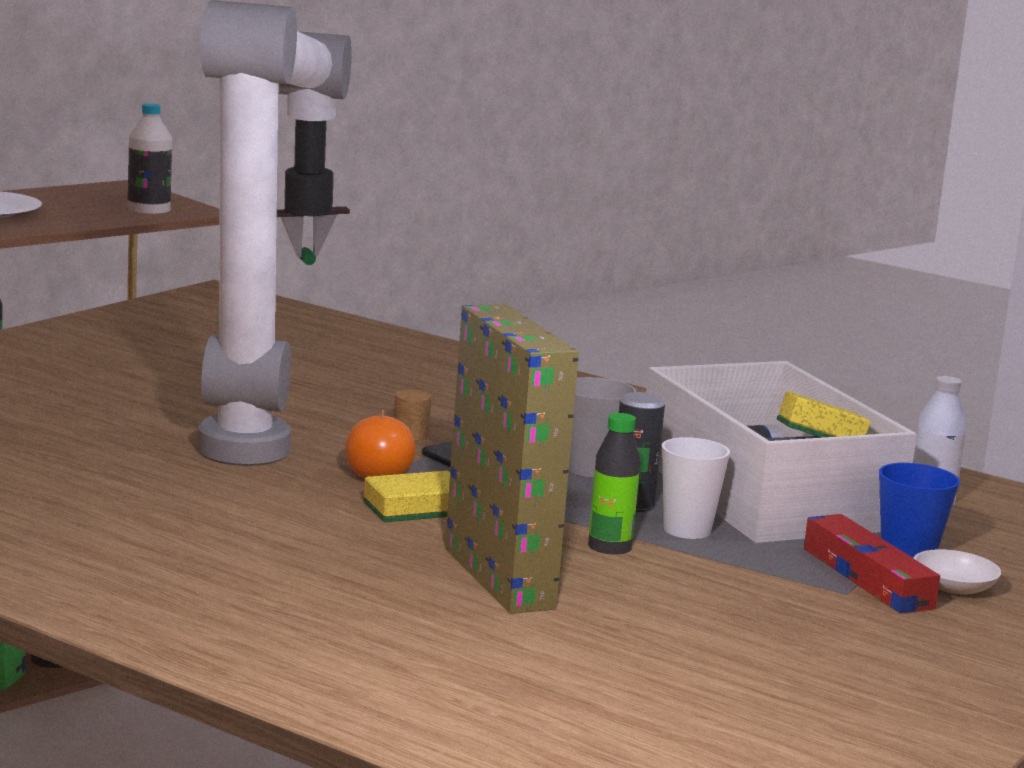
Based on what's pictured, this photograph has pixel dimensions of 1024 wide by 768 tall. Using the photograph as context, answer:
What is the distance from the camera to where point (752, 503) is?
2273 millimetres

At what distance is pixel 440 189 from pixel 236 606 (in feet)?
12.190

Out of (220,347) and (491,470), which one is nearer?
(491,470)

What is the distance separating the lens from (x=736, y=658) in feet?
6.433

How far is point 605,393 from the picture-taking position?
249.0 centimetres

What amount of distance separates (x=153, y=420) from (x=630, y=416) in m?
0.681

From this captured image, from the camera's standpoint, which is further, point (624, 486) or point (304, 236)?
point (304, 236)

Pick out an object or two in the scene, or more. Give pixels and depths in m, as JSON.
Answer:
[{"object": "cup", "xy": [915, 505], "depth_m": 2.230}]

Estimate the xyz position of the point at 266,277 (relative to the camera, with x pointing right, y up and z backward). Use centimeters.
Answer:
(-28.9, 12.5, -233.9)

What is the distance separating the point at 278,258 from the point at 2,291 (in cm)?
81.4

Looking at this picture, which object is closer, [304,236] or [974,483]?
[974,483]

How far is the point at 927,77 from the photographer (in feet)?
23.213

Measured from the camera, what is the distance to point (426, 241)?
564.0 centimetres

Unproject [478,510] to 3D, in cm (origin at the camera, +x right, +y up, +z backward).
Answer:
(-3.5, -13.3, -208.8)

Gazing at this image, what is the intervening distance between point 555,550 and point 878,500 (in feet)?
1.599

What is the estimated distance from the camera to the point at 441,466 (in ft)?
8.016

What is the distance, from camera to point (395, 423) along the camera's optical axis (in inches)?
92.67

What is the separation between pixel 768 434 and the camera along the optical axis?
2503 millimetres
